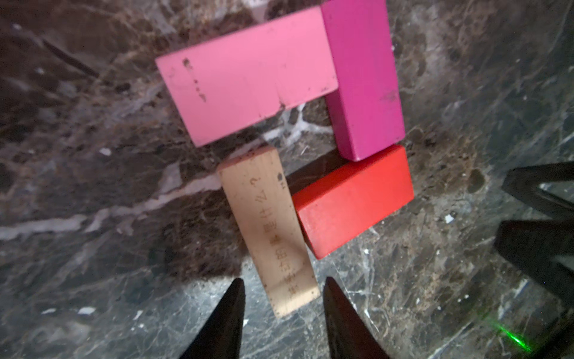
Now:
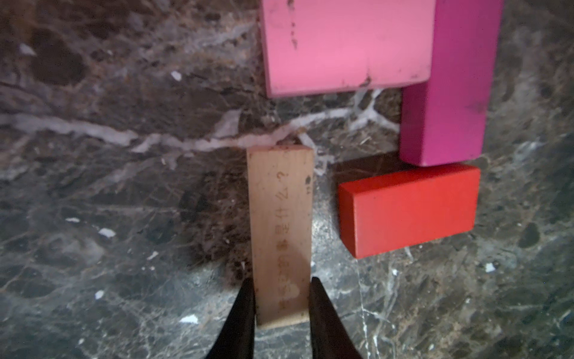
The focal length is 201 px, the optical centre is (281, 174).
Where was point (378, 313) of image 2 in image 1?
[362, 290]
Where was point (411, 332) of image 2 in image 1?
[396, 295]
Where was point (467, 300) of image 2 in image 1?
[437, 251]
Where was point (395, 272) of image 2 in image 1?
[366, 251]
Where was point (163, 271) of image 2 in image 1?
[152, 324]
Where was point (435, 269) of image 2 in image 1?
[401, 236]
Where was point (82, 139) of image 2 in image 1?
[32, 238]
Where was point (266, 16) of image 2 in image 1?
[167, 82]
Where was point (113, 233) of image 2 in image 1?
[93, 309]
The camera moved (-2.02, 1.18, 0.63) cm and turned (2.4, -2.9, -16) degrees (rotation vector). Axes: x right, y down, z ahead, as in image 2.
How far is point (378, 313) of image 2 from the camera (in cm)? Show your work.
Match in image 1: (362, 290)
Lens distortion: small, but non-square pixels can throw off triangulation
Depth by eye ≈ 11.9 cm
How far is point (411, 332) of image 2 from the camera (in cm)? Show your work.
Match in image 1: (396, 295)
Lens distortion: small, but non-square pixels can throw off triangulation
Depth by eye ≈ 12.7 cm
